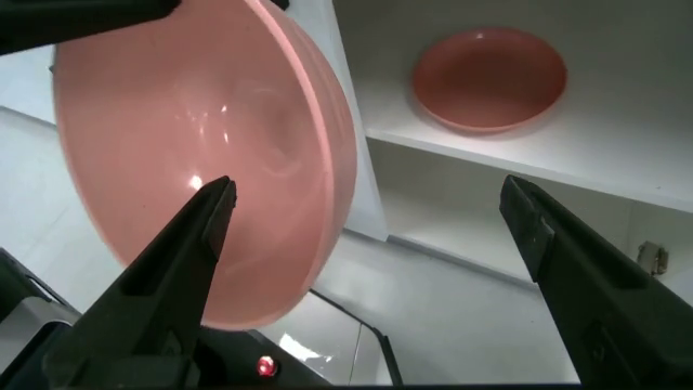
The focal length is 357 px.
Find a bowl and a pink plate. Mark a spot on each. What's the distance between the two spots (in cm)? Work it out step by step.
Bowl: pixel (206, 152), depth ≈ 17.1 cm
Pink plate: pixel (489, 79), depth ≈ 42.2 cm
Gap across the image ≈ 26.6 cm
Depth gap = 42.2 - 17.1 = 25.1 cm
Straight-line distance = √(gap across the image² + depth gap²) = √(26.6² + 25.1²) = 36.6 cm
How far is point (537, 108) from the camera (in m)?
0.38
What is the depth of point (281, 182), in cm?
17.7
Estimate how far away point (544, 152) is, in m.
0.37
